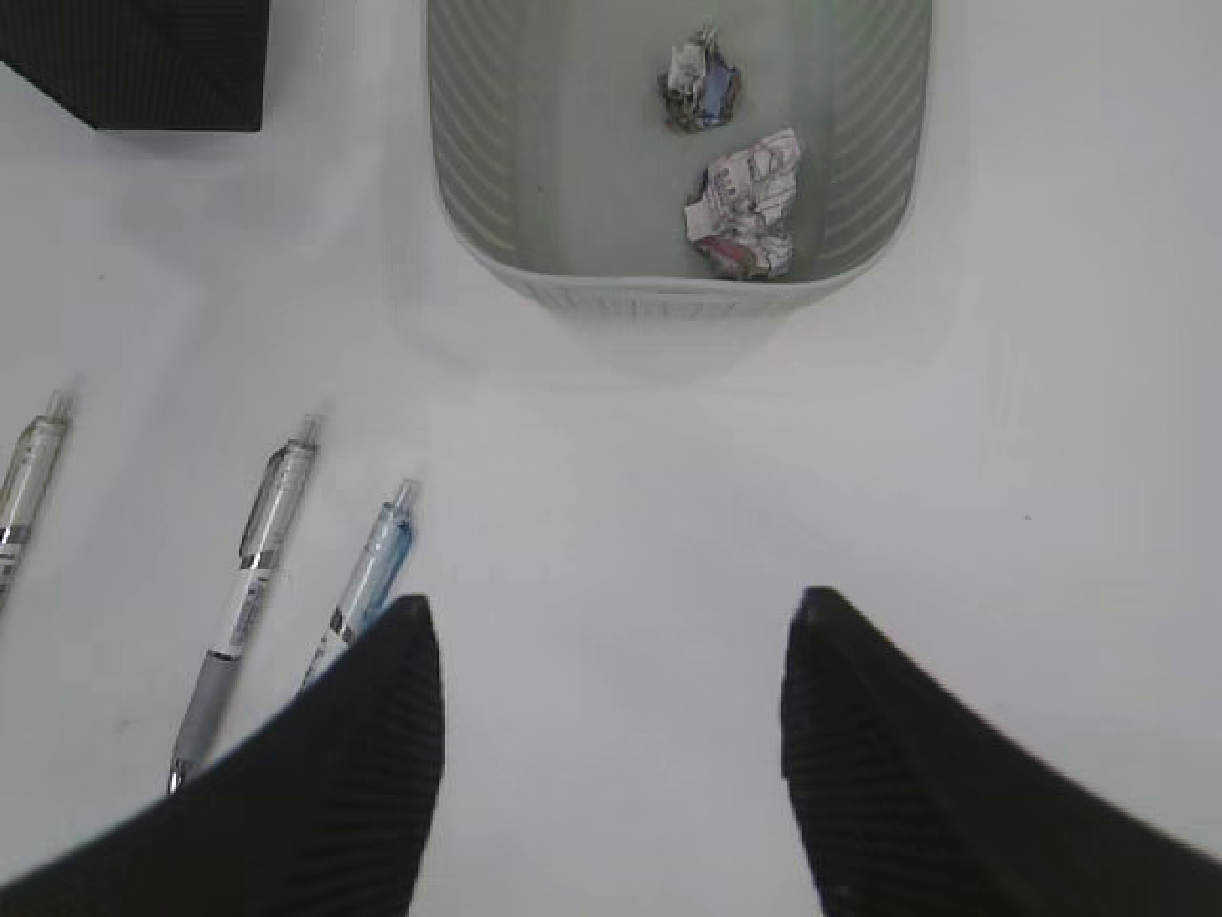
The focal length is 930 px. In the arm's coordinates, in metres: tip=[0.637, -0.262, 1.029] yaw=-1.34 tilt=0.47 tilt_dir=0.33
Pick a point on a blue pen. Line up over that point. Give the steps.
Blue pen: at (392, 535)
Spot straight below the gripper: (626, 514)
Gap right in the image ≈ -0.090 m
Gap up in the image ≈ -0.007 m
Image right, in the arm's axes = (cos(yaw), sin(yaw)) = (cos(-1.34), sin(-1.34)) = (0.229, -0.973)
Image up, in the arm's axes = (-sin(yaw), cos(yaw)) = (0.973, 0.229)
Move = gap right × image right + gap up × image up = -0.090 × (0.229, -0.973) + (-0.007) × (0.973, 0.229) = (-0.027, 0.086) m
New position = tip + move = (0.637, -0.262) + (-0.027, 0.086) = (0.610, -0.176) m
Length of the move = √((-0.027)² + 0.086²) = 0.090 m
Lined up already (within 0.02 m)? 0.090 ≥ 0.02, so no
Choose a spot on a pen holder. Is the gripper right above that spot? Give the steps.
Pen holder: at (128, 65)
Spot straight below the gripper: (626, 514)
Gap right in the image ≈ -0.176 m
Gap up in the image ≈ 0.164 m
Image right, in the arm's axes = (cos(yaw), sin(yaw)) = (cos(-1.34), sin(-1.34)) = (0.229, -0.973)
Image up, in the arm's axes = (-sin(yaw), cos(yaw)) = (0.973, 0.229)
Move = gap right × image right + gap up × image up = -0.176 × (0.229, -0.973) + 0.164 × (0.973, 0.229) = (0.119, 0.209) m
New position = tip + move = (0.637, -0.262) + (0.119, 0.209) = (0.756, -0.053) m
Length of the move = √(0.119² + 0.209²) = 0.241 m
Lined up (within 0.02 m)? 0.241 ≥ 0.02, so no
